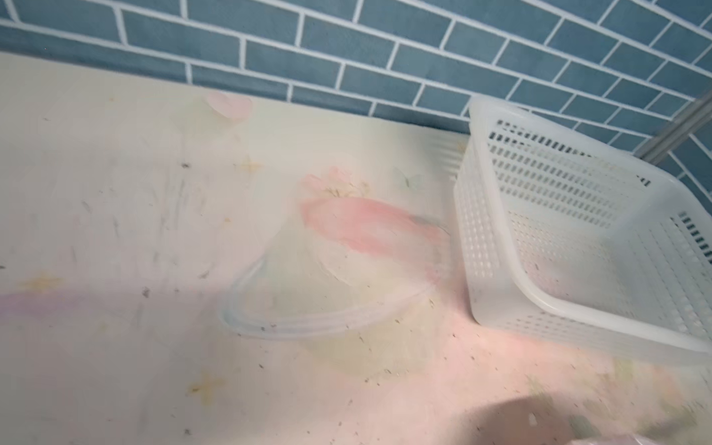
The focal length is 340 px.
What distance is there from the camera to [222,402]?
8.88 inches

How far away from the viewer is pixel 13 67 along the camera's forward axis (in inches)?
13.45

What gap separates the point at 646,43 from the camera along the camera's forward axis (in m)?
0.533

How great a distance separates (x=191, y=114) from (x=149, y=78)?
61 millimetres

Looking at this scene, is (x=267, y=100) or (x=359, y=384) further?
(x=267, y=100)

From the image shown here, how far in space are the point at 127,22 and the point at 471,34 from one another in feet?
1.281

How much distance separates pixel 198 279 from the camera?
0.273 metres

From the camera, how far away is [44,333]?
0.221 metres

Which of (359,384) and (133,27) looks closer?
(359,384)

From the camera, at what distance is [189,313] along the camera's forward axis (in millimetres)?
255

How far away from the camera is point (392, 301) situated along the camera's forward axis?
12.45 inches

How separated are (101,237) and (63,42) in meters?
0.220

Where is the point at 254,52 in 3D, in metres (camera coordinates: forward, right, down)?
(0.404, -0.114, -0.176)

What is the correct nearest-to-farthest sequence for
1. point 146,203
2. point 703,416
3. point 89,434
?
point 89,434
point 146,203
point 703,416

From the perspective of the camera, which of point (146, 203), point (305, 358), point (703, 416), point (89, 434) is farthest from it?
point (703, 416)

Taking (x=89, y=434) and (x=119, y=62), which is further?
(x=119, y=62)

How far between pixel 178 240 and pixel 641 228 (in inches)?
22.57

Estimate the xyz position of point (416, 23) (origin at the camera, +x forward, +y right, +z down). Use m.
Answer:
(0.427, 0.074, -0.221)

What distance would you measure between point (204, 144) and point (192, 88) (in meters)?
0.086

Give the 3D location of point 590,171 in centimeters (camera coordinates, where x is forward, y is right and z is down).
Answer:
(44.6, 31.4, -6.2)

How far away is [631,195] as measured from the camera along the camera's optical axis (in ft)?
1.477

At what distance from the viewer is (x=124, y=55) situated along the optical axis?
38.1 cm

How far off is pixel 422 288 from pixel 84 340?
0.900ft
